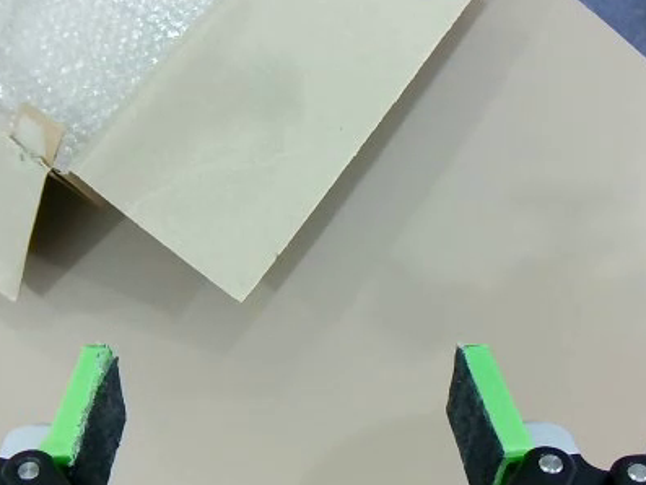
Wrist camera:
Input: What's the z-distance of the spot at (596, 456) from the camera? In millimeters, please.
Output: 408 mm.
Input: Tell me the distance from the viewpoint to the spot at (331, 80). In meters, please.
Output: 0.374 m.
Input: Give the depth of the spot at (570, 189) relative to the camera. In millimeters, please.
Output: 434 mm.
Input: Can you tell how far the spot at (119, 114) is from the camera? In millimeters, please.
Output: 313 mm.
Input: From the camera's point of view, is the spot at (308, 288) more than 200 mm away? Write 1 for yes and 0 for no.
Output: 1
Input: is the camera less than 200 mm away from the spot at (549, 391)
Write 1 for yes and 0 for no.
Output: 0
